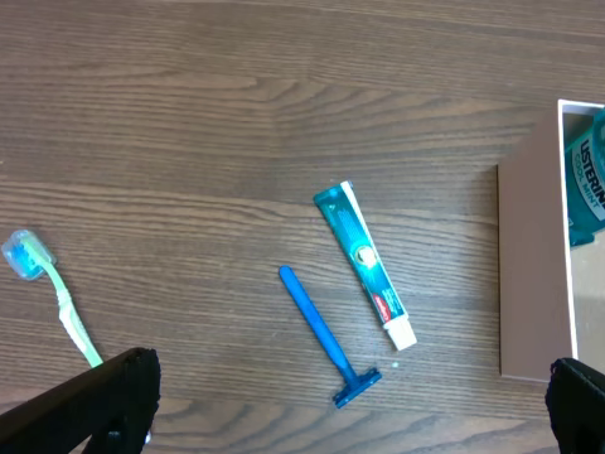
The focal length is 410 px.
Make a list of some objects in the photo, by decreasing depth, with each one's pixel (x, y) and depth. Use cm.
1. toothpaste tube: [339, 206]; 33.9 cm
2. green toothbrush: [27, 255]; 30.6 cm
3. blue razor: [357, 385]; 29.9 cm

